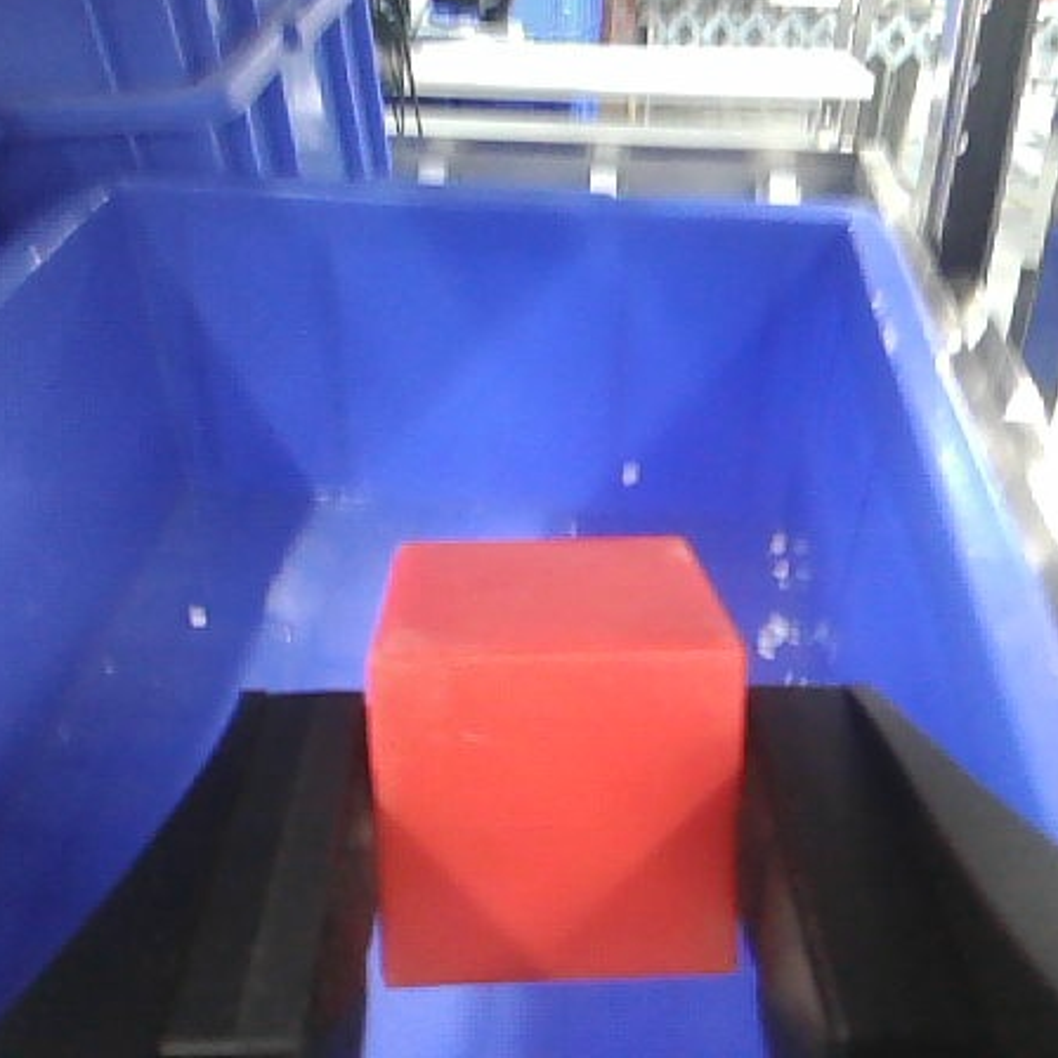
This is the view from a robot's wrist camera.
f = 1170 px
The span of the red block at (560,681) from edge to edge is 1.3 inches.
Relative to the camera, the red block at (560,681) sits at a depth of 4.1 inches.
